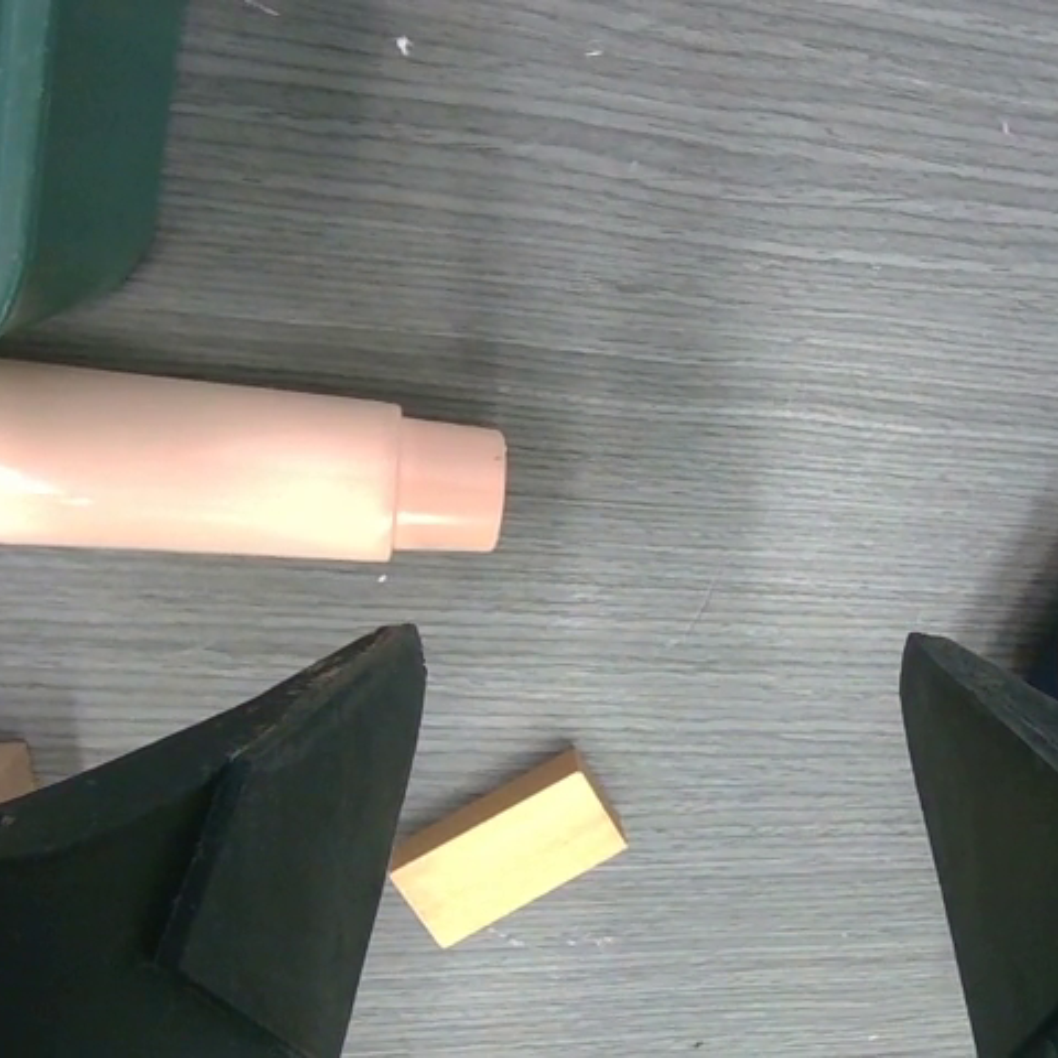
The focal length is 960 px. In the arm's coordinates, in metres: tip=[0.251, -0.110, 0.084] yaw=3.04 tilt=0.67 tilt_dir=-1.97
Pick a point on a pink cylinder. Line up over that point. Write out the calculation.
Pink cylinder: pixel (137, 463)
Spot straight below the gripper: (587, 540)
Offset right in the picture ≈ -0.083 m
Offset up in the picture ≈ 0.026 m
Picture right, in the arm's axes = (cos(yaw), sin(yaw)) = (cos(3.04), sin(3.04)) = (-0.995, 0.101)
Picture up, in the arm's axes = (-sin(yaw), cos(yaw)) = (-0.101, -0.995)
Move = offset right · picture right + offset up · picture up = -0.083 · (-0.995, 0.101) + 0.026 · (-0.101, -0.995) = (0.080, -0.034) m
Target = tip + move = (0.251, -0.110) + (0.080, -0.034) = (0.331, -0.144) m
Distance to move = √(0.080² + (-0.034)²) = 0.087 m
Lined up before moving (within 0.02 m)? 0.087 ≥ 0.02, so no
